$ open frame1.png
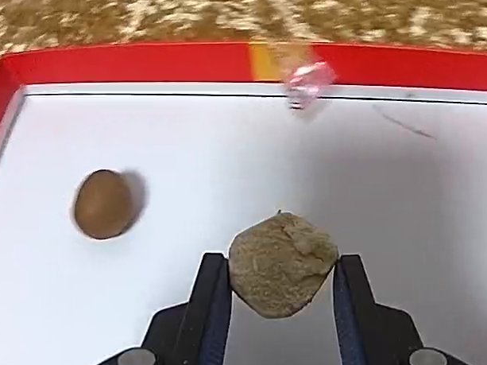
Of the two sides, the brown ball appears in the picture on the left.
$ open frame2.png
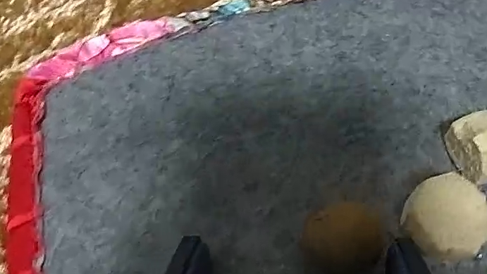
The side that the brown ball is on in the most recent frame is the right.
